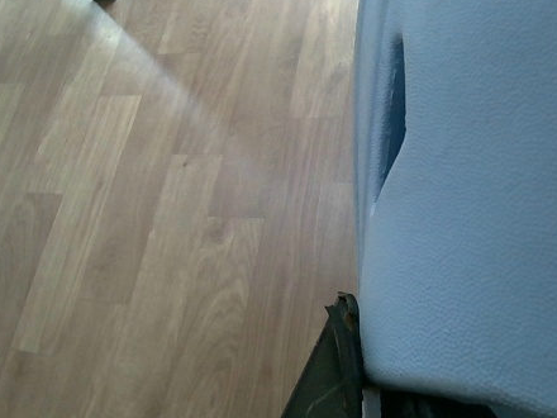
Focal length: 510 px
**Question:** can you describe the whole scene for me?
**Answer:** the camera is looking down at a wood-look plank floor with a pale streak of light across the upper left. a light blue object with a pebbly surface and a dark blue opening near its edge fills the right side. something dark with a pointed shape pokes in at the bottom.

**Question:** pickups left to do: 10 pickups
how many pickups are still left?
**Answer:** 10 pickups

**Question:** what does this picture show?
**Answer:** it shows a wood-look floor with a light blue, bumpy-textured object along the right side and something dark at the bottom.

**Question:** what depth is the spot near (547, 145) at
No need to be exact.
**Answer:** About 6 centimeters.

**Question:** Is point (129, 191) less than 190 centimeters away from where the picture was taken?
**Answer:** Yes.

**Question:** Between point (84, 62) and point (444, 179), which is at greater depth?
**Answer:** Point (84, 62).

**Question:** So how far away from us is point (138, 120) in this picture? No need to be exact.
**Answer:** About 90 centimeters.

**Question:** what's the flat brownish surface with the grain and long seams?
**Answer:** a wood-look plank floor

